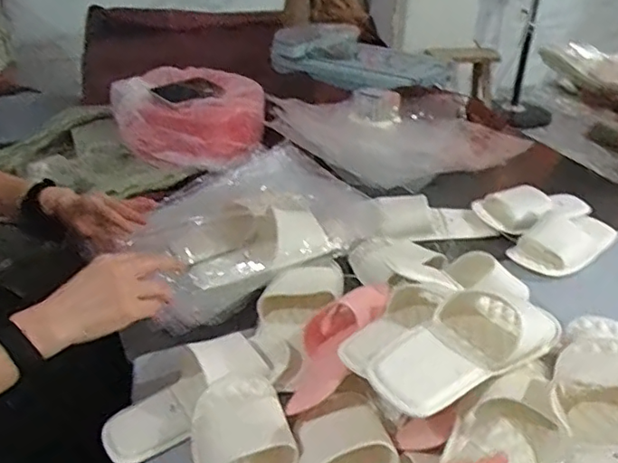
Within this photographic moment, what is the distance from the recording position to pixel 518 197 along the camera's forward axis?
1.016m

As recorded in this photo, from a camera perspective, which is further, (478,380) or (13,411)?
(13,411)

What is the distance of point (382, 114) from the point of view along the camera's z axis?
1365 millimetres

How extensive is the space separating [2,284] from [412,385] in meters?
0.817

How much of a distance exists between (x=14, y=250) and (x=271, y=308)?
516 millimetres

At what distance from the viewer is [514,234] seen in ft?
3.145

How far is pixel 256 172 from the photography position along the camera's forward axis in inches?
42.46

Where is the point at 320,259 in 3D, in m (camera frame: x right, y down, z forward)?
(0.018, 0.041, 0.861)

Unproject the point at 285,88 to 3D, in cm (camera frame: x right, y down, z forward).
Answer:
(-7.0, -42.9, 172.6)

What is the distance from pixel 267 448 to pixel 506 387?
0.233 m

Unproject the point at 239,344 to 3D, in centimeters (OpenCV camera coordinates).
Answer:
(-8.3, 13.4, 68.4)

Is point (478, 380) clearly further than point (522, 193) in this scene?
No

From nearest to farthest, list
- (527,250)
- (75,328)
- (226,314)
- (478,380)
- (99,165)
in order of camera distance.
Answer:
(478,380), (75,328), (226,314), (527,250), (99,165)

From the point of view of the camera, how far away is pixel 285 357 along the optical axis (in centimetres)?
70.3

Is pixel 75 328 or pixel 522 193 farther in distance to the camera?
pixel 522 193

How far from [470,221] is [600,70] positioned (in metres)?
0.480

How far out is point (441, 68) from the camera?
65.45 inches

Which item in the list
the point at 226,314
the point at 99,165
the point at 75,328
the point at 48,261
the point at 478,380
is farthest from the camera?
the point at 99,165

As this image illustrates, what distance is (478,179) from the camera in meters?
1.182

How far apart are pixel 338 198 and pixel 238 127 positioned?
1.023 feet

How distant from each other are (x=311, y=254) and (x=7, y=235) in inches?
21.82

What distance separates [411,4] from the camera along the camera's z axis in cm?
274.8

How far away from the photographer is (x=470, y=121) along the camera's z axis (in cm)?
138.4
